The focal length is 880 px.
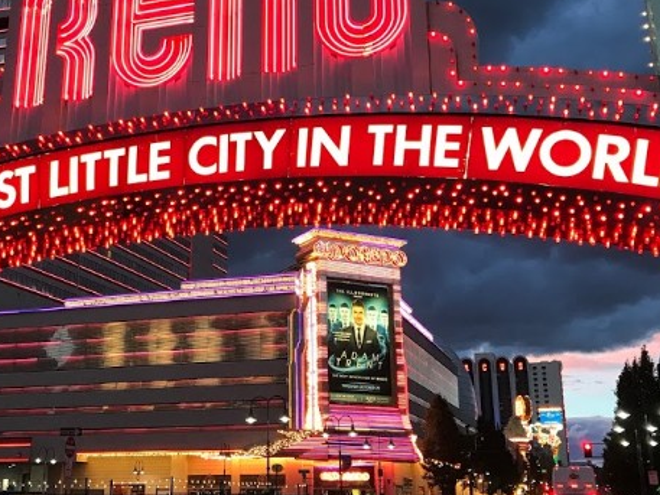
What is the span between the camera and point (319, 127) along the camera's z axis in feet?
39.8

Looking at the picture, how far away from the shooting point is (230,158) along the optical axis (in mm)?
12385

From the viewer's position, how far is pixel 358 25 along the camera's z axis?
13419mm

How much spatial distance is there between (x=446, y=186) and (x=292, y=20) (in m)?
3.97

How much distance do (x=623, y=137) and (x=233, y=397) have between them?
71.6 metres

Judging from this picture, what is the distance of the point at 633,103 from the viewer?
11.7m

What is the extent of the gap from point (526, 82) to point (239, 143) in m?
4.19

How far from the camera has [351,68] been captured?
13345 mm

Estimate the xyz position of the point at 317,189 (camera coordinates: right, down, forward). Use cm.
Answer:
(-19, -83, 1258)

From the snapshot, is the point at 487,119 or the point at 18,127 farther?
the point at 18,127

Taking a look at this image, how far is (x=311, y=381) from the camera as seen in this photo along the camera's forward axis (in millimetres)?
77561

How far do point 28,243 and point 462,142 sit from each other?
741 cm

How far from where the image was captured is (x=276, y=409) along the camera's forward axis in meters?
79.1

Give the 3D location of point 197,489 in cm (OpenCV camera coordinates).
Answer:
(-1199, 2173, 7990)

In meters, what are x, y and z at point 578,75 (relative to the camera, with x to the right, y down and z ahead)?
(3.51, -2.44, 12.55)

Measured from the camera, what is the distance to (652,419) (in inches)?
2516

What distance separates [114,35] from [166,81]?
4.37 feet

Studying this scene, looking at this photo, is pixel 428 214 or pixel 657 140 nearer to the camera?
pixel 657 140

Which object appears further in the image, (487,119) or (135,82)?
(135,82)

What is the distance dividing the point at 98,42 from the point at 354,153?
5.40m

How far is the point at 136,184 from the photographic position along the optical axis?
496 inches
